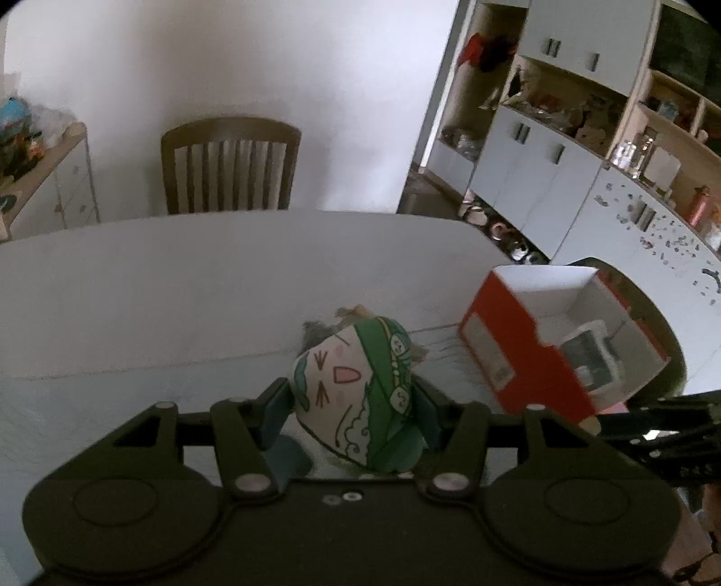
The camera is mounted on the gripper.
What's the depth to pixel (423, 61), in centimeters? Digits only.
99.3

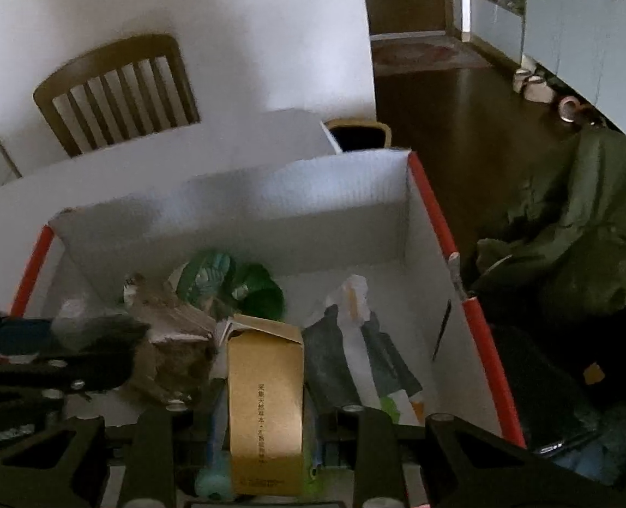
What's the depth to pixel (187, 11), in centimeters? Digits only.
95.8

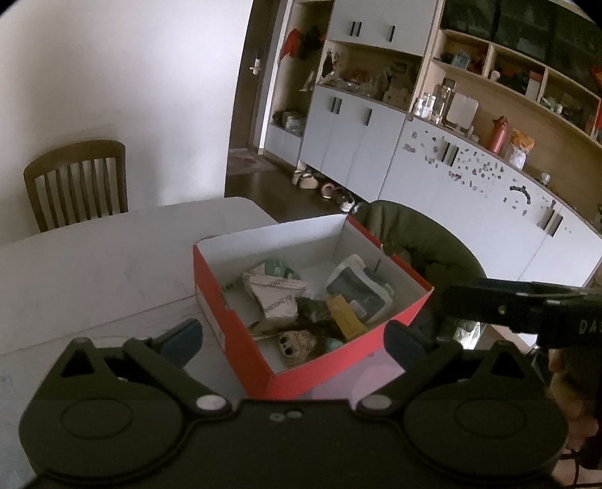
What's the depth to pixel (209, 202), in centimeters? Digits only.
62.9

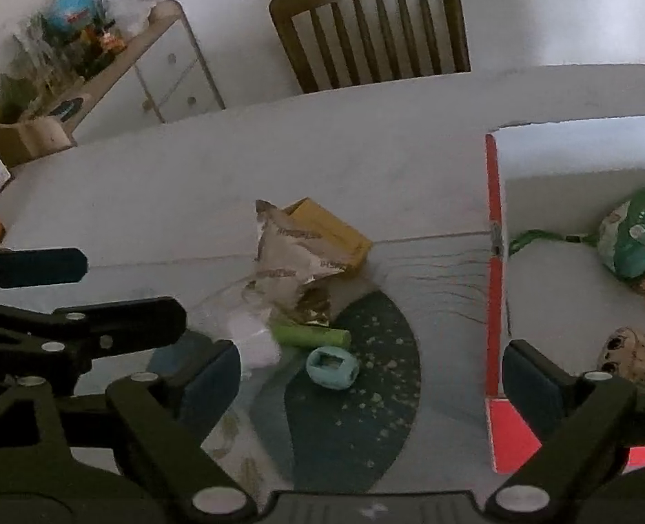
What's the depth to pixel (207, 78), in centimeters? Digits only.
137.4

